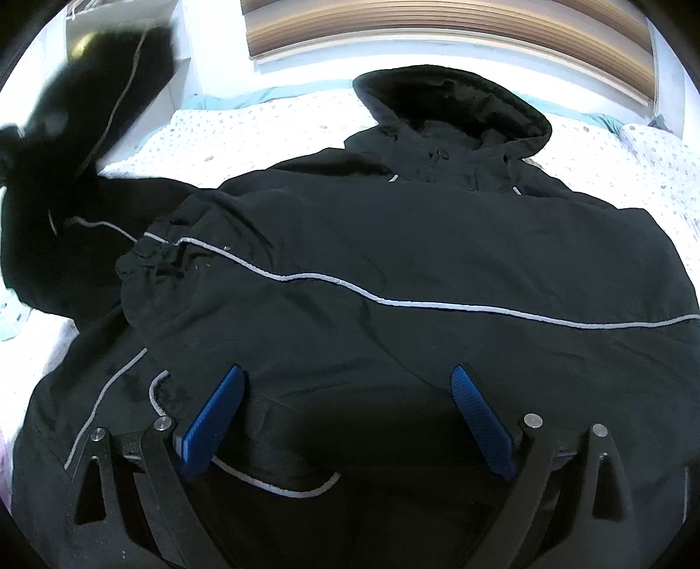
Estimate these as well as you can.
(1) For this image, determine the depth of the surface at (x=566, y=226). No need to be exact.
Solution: approximately 15 cm
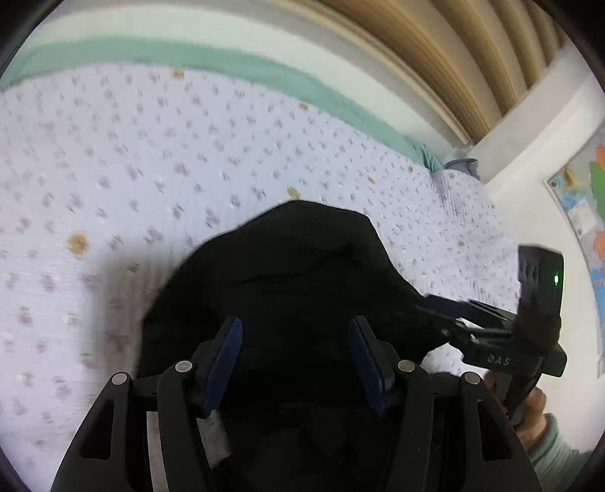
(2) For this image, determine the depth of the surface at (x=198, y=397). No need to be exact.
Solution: approximately 6 cm
